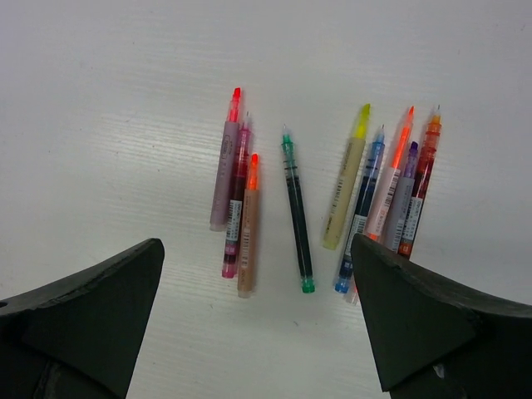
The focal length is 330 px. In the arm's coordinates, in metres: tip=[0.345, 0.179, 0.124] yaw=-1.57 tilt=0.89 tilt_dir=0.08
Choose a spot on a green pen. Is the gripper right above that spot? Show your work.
Green pen: pixel (291, 168)
Where the gripper would land: (274, 229)
Offset right in the image ~ 0.014 m
Offset up in the image ~ 0.044 m
Image right, in the arm's axes = (cos(yaw), sin(yaw)) = (cos(-1.57), sin(-1.57)) = (0.001, -1.000)
Image up, in the arm's axes = (-sin(yaw), cos(yaw)) = (1.000, 0.001)
Move = offset right * image right + offset up * image up = 0.014 * (0.001, -1.000) + 0.044 * (1.000, 0.001) = (0.044, -0.014) m
Goal = tip + move = (0.345, 0.179) + (0.044, -0.014) = (0.389, 0.165) m
Distance to move = sqrt(0.044**2 + (-0.014)**2) = 0.046 m
Lined up (within 0.02 m)? 0.046 >= 0.02, so no
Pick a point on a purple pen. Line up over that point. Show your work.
Purple pen: pixel (222, 189)
Where the gripper would land: (274, 229)
Offset right in the image ~ -0.037 m
Offset up in the image ~ 0.030 m
Image right, in the arm's axes = (cos(yaw), sin(yaw)) = (cos(-1.57), sin(-1.57)) = (0.001, -1.000)
Image up, in the arm's axes = (-sin(yaw), cos(yaw)) = (1.000, 0.001)
Move = offset right * image right + offset up * image up = -0.037 * (0.001, -1.000) + 0.030 * (1.000, 0.001) = (0.030, 0.037) m
Goal = tip + move = (0.345, 0.179) + (0.030, 0.037) = (0.375, 0.216) m
Distance to move = sqrt(0.030**2 + 0.037**2) = 0.048 m
Lined up before moving (within 0.02 m)? 0.048 >= 0.02, so no
